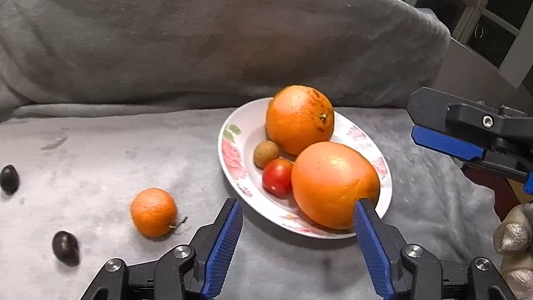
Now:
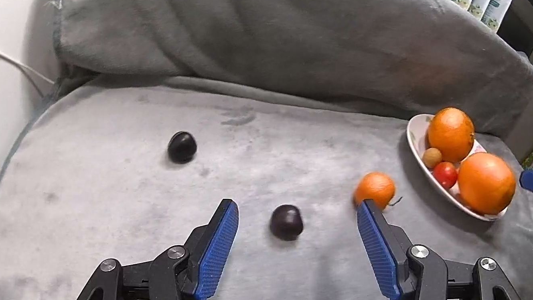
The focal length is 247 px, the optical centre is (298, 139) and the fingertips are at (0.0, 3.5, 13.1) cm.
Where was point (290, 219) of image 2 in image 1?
[64, 247]
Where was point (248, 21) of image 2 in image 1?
[47, 44]
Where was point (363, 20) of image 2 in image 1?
[148, 7]
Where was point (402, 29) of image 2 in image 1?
[200, 2]
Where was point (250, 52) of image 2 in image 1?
[60, 71]
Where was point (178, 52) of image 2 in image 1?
[13, 86]
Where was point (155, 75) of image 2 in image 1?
[6, 109]
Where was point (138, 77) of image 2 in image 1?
out of view
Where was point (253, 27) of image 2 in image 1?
[52, 47]
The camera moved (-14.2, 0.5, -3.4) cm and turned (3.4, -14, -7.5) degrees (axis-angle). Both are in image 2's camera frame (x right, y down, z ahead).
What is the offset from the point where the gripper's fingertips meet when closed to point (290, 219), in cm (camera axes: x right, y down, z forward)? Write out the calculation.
Match in image 1: (64, 247)
Lens distortion: too large to triangulate
Estimated depth ≈ 16.7 cm
Right of the camera ≈ -0.5 cm
Down from the camera ≈ 5.6 cm
Offset = (right, down, depth) − fingertips = (-0.5, 5.6, 16.7) − (0.0, 3.5, 13.1) = (-0.5, 2.1, 3.6) cm
Would closing now pinch that exact spot? no
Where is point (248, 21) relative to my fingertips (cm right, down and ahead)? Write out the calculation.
Match in image 1: (47, 44)
Lens distortion: too large to triangulate
Estimated depth ≈ 22.7 cm
Right of the camera ≈ -5.1 cm
Down from the camera ≈ -12.0 cm
Offset = (right, down, depth) − fingertips = (-5.1, -12.0, 22.7) − (0.0, 3.5, 13.1) = (-5.1, -15.5, 9.6) cm
Would closing now pinch that exact spot? no
